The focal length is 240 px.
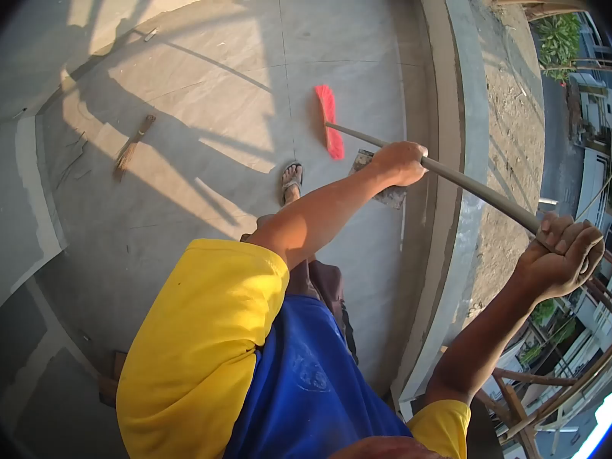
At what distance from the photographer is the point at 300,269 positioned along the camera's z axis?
1.903ft

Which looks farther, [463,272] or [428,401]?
[463,272]

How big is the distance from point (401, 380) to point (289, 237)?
2075 millimetres

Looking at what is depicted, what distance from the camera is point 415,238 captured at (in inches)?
52.04

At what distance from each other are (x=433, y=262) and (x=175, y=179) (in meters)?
1.59

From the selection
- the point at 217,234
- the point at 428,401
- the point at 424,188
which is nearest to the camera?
the point at 428,401

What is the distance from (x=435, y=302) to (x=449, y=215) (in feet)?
1.67

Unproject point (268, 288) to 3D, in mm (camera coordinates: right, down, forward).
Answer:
(-38, 60, 234)

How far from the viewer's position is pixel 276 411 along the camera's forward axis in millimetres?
138

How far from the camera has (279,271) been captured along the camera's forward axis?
10.27 inches

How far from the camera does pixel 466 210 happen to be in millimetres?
899

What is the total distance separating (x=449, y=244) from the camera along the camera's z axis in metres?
1.03

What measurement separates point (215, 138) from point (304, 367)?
1.23 m

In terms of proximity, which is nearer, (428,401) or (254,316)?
(254,316)

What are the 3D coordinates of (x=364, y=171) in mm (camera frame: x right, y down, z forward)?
(95, -94, 366)

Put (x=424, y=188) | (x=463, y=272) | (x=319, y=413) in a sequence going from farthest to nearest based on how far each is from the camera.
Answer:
(x=424, y=188)
(x=463, y=272)
(x=319, y=413)

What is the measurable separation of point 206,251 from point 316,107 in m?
1.06

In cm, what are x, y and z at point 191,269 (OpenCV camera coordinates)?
(-11.0, 3.8, 20.5)

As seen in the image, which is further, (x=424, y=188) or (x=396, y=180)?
(x=424, y=188)

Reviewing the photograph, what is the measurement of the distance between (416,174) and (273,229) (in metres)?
0.27

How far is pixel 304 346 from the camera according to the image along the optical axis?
23.3 centimetres

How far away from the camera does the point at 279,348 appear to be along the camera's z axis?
202mm

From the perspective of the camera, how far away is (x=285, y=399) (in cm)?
15.4
